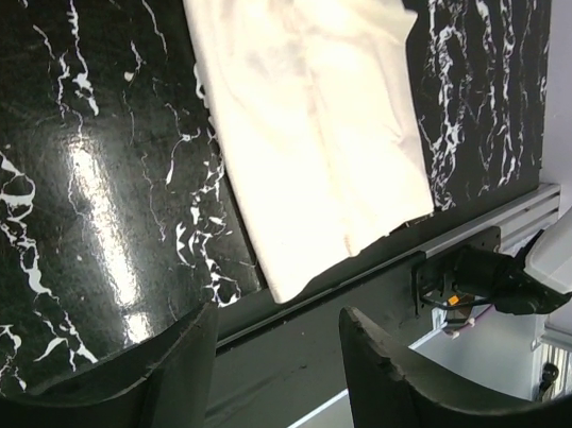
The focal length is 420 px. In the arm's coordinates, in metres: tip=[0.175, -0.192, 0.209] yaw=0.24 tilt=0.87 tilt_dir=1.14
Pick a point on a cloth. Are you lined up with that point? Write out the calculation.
Cloth: pixel (306, 80)
Going straight down, the gripper lands at: (120, 233)
Offset right in the picture ≈ 0.169 m
Offset up in the picture ≈ 0.126 m
Picture right, in the arm's axes = (cos(yaw), sin(yaw)) = (cos(0.24), sin(0.24)) = (0.971, 0.238)
Picture up, in the arm's axes = (-sin(yaw), cos(yaw)) = (-0.238, 0.971)
Move = offset right * picture right + offset up * picture up = 0.169 * (0.971, 0.238) + 0.126 * (-0.238, 0.971) = (0.134, 0.163) m
Target = tip + move = (0.175, -0.192) + (0.134, 0.163) = (0.309, -0.029) m
Distance to move = sqrt(0.134^2 + 0.163^2) = 0.211 m
Lined up (within 0.02 m)? 0.211 >= 0.02, so no
